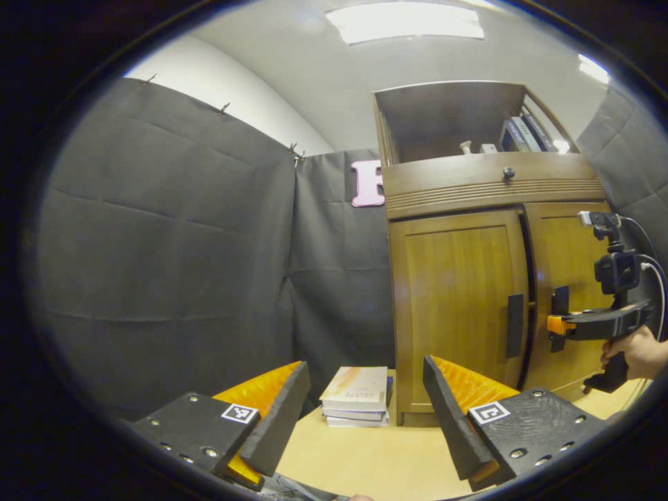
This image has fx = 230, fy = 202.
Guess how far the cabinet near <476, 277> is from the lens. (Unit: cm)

36.0 cm

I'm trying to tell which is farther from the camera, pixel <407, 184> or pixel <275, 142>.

Pixel <275, 142>

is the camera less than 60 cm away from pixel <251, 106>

Nope

